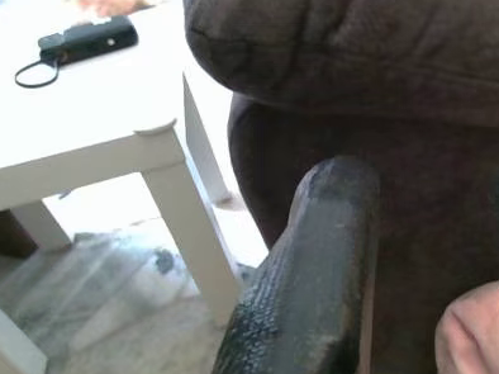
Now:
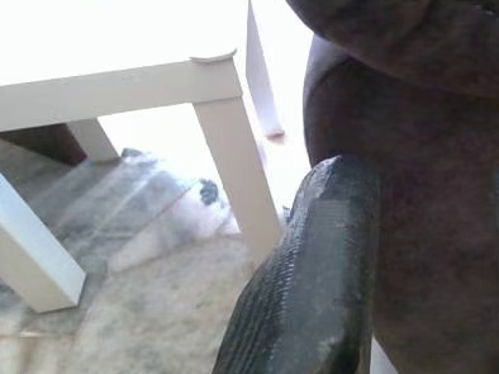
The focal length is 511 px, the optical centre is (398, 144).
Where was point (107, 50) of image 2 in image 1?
[59, 134]
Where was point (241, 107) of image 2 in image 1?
[186, 170]
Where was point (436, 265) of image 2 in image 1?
hidden
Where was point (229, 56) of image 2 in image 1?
[170, 126]
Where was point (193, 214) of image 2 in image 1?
[150, 285]
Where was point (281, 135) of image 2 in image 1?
[229, 199]
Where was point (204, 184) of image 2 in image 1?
[159, 255]
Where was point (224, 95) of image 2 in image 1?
[170, 161]
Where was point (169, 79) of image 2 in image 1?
[118, 152]
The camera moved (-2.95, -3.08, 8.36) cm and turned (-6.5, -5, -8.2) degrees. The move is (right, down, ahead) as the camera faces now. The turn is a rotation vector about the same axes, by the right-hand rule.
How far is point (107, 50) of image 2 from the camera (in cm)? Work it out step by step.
In image 1: (59, 134)
Lens distortion: small
Corrected for the turn = (59, 134) rotated by (6.5, 5, 8.2) degrees = (124, 34)
Shift in x = 124 - 107 = 17 px
Pixels from centre = 124 - 398 = -274 px
Depth = (focal length × move right - pixels from centre × move ahead) / shift = (511 × (-2.95) - (-274) × 8.36) / 17 = (-1507.45 - (-2290.64)) / 17 = 783.19 / 17 = 46.1 cm
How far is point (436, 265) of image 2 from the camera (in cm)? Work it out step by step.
In image 1: hidden, so can't triangulate
Estimated depth ≈ 29.3 cm
